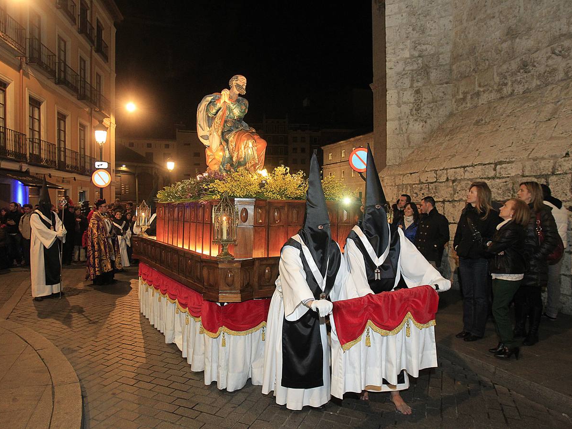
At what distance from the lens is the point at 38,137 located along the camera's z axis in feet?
60.1

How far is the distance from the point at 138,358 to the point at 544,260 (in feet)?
17.9

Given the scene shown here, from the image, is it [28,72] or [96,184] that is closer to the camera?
[96,184]

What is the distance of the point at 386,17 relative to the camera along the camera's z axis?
998cm

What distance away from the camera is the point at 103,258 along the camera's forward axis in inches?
380

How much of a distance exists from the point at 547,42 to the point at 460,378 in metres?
6.61

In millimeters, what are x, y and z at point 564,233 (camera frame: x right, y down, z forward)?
(3940, 266, 5595)

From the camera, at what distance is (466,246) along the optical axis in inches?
204

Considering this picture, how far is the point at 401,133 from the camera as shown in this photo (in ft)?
33.1

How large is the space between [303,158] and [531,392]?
6747cm

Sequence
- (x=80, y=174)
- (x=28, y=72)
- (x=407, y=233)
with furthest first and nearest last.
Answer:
(x=80, y=174)
(x=28, y=72)
(x=407, y=233)

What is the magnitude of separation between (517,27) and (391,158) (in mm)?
3817

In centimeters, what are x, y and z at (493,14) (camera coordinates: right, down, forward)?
(446, -431, 847)

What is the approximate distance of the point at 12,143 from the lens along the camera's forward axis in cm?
1589

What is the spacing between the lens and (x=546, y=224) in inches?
202

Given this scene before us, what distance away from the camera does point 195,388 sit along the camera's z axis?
421 centimetres

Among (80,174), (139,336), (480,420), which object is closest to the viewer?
(480,420)

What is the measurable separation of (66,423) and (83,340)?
2702 millimetres

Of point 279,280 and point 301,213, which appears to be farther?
point 301,213

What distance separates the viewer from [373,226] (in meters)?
3.75

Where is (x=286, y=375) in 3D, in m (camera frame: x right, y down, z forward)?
(0.00, 1.47, 3.58)

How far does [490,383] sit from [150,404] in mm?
3594
